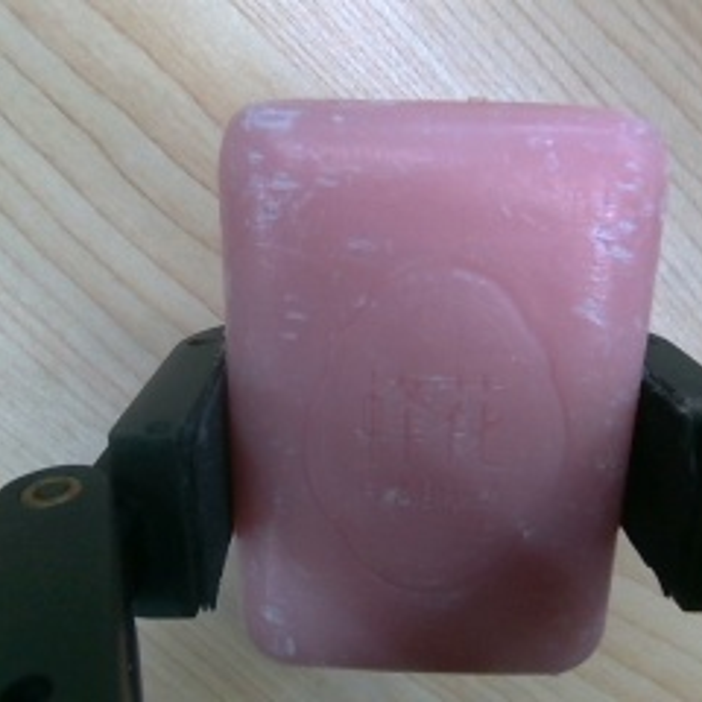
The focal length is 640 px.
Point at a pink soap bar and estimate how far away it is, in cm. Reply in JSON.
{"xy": [440, 226], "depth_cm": 6.8}
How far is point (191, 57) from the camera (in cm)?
12.8
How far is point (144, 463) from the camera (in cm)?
6.8
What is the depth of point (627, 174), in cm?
6.6
